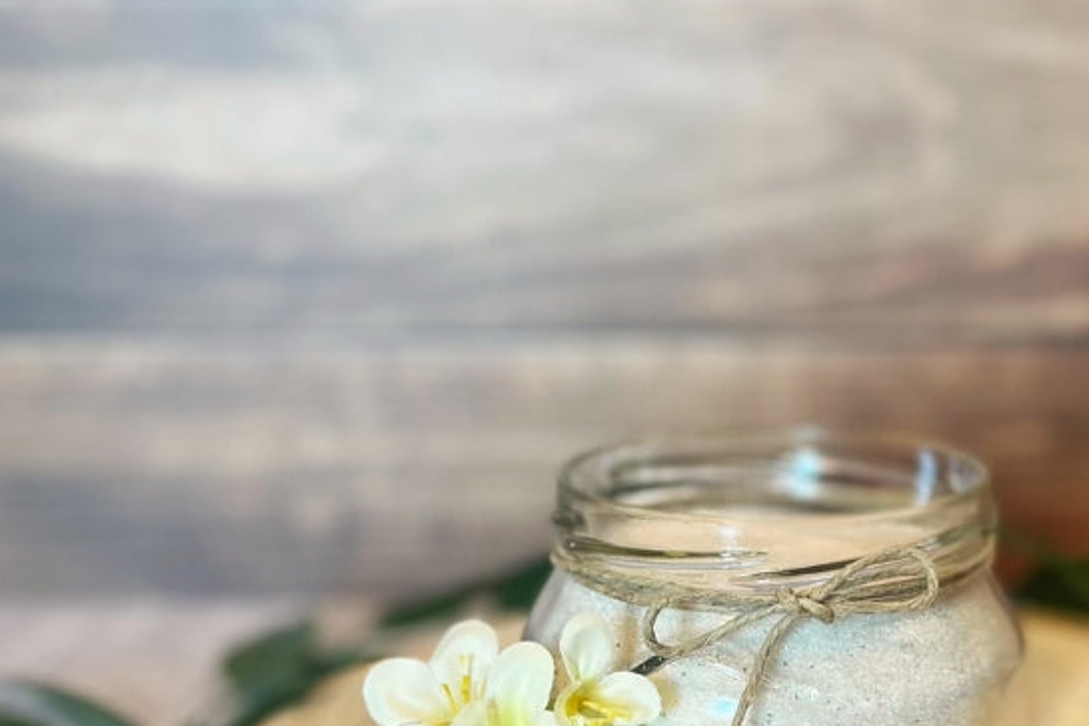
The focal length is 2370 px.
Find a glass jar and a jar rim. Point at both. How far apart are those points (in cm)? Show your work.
Glass jar: pixel (790, 605), depth ~ 40.4 cm
Jar rim: pixel (766, 491), depth ~ 51.0 cm
Gap across the image ~ 2.4 cm
Depth gap = 51.0 - 40.4 = 10.6 cm
Distance = sqrt(gap across the image**2 + depth gap**2) = sqrt(2.4**2 + 10.6**2) = 10.9 cm
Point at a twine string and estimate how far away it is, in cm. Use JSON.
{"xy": [780, 609], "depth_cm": 40.5}
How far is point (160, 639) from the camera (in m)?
0.598
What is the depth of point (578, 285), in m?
0.587
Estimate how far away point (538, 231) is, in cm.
58.1
